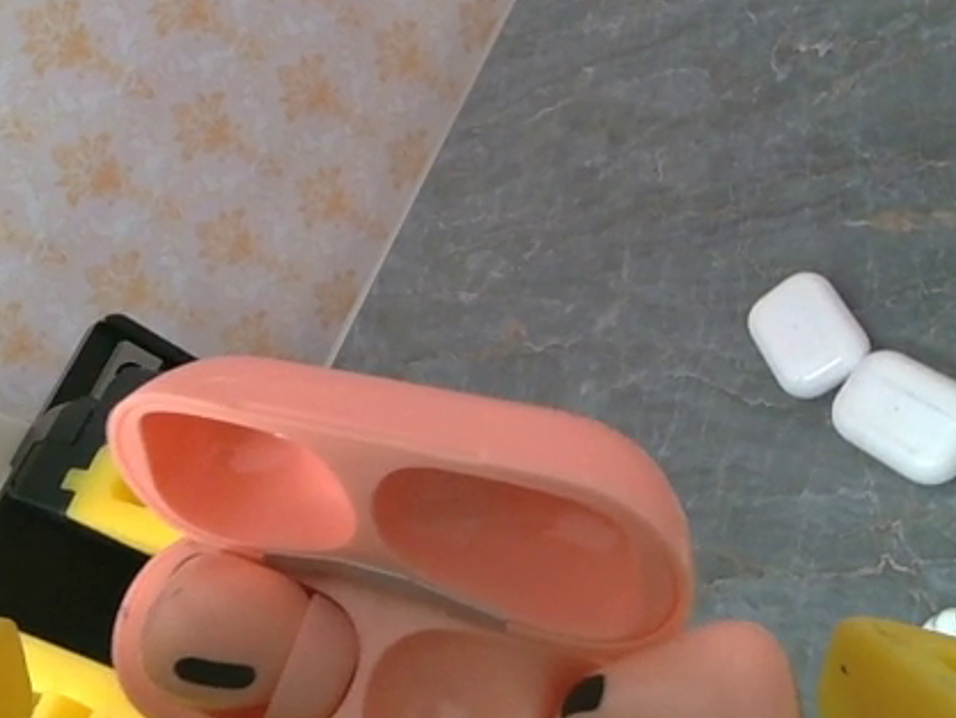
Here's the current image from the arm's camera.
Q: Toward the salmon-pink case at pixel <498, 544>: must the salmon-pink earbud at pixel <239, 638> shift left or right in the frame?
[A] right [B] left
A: [A] right
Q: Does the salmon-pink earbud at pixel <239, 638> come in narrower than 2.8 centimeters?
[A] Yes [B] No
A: [A] Yes
